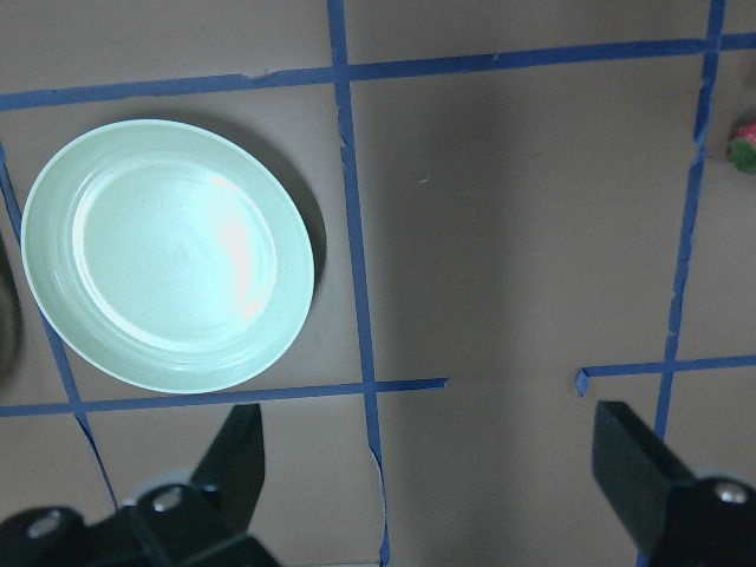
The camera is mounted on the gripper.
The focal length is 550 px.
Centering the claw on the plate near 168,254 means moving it 172 mm left and 9 mm up.
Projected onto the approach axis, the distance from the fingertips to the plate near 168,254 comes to 235 mm.
